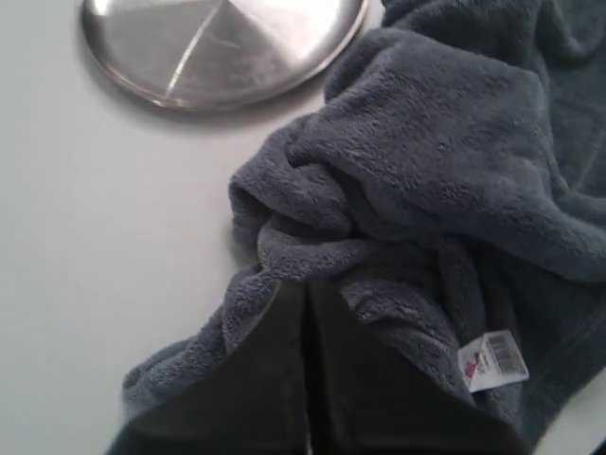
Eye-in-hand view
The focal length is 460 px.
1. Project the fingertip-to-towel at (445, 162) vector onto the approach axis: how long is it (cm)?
16.2 centimeters
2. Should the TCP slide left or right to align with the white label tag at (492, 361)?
Right
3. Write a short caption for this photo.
A crumpled blue-grey cloth lies beside a round metal dish on a pale surface.
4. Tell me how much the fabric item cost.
I can't tell what it cost, since no price can be read in the photo.
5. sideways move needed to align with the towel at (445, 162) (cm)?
8.2 centimeters right
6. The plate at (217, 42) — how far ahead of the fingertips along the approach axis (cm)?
33.8 centimeters
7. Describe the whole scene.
A soft, dark blue-grey cloth with a white tag is bunched up on a pale, smooth surface, filling much of the right side. A shiny round metal plate or lid is partly in view at the top left. A dark, blurry shape, probably part of the gripper, juts in from the bottom edge.
